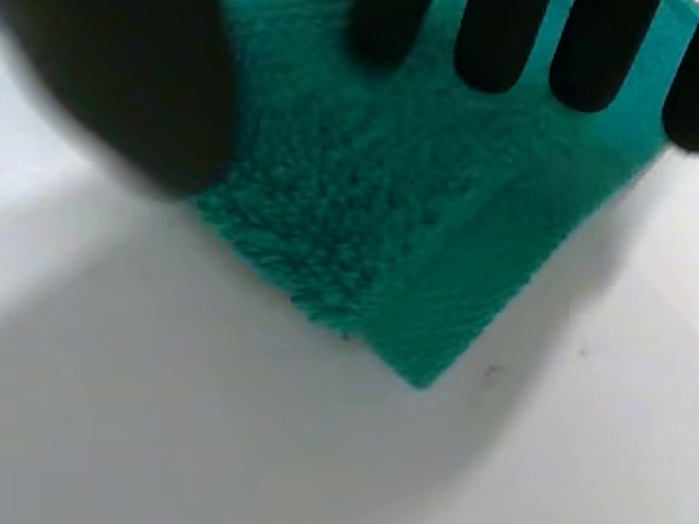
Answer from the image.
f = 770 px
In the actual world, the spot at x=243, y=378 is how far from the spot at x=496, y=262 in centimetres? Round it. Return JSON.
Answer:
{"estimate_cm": 6}
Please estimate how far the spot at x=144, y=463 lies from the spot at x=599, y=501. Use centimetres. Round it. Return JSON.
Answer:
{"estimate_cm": 8}
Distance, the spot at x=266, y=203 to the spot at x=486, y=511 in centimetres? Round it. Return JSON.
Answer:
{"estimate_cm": 7}
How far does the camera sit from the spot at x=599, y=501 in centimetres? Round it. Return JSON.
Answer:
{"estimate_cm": 14}
